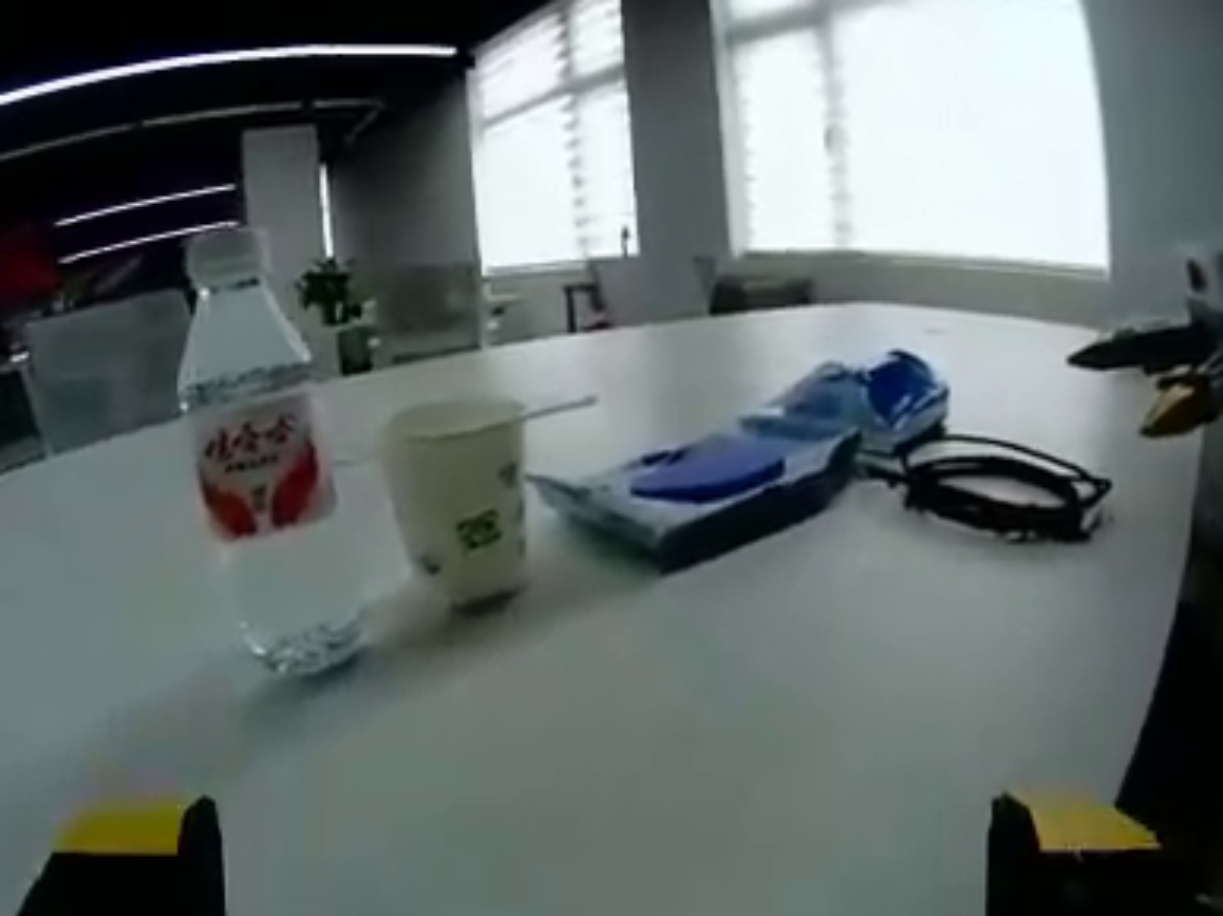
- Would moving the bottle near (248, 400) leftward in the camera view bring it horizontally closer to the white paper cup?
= no
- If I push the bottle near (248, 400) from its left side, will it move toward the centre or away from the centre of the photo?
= toward the centre
